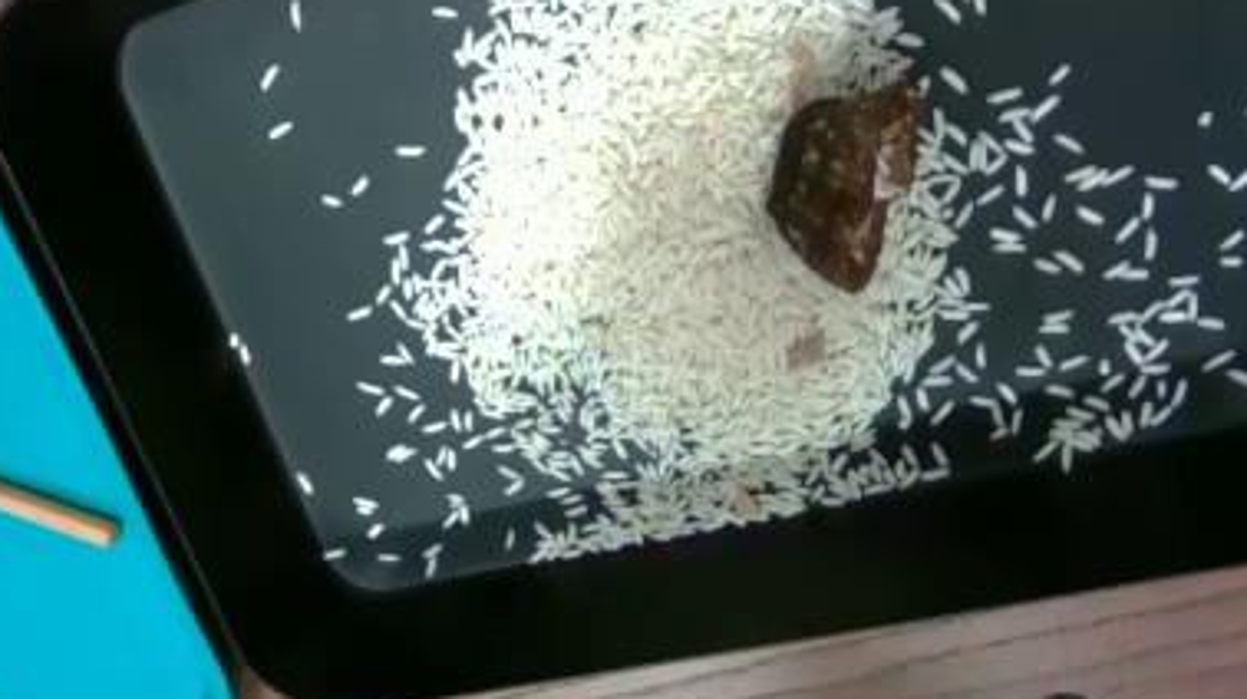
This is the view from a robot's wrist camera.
### Ignore everything else; how wide is the brown scrap at x=852, y=136?
0.027m.

### Find the distance between the brown scrap at x=852, y=136 and the camera.
0.217m.

